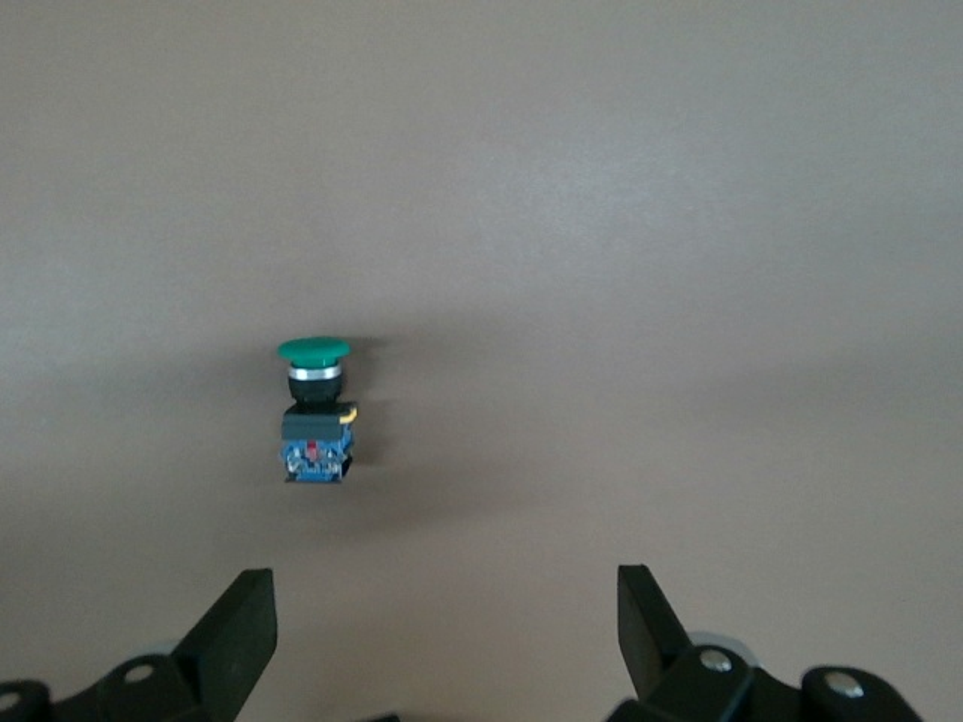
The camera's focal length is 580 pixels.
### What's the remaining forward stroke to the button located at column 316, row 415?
Approx. 15.8 centimetres.

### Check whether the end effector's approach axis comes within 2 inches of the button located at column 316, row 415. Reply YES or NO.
NO.

